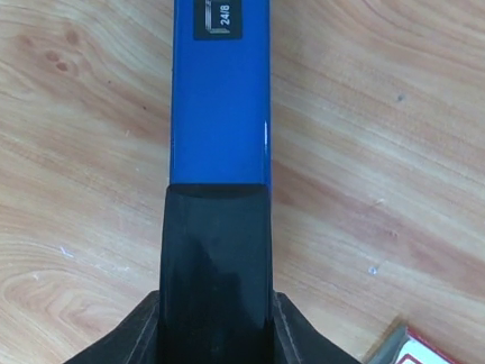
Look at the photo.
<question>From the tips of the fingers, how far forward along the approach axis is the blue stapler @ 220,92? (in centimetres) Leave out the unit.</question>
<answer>3.1</answer>
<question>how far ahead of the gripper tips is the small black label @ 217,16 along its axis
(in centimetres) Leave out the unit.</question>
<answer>4.8</answer>
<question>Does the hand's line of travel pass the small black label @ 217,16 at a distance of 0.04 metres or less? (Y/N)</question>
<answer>N</answer>
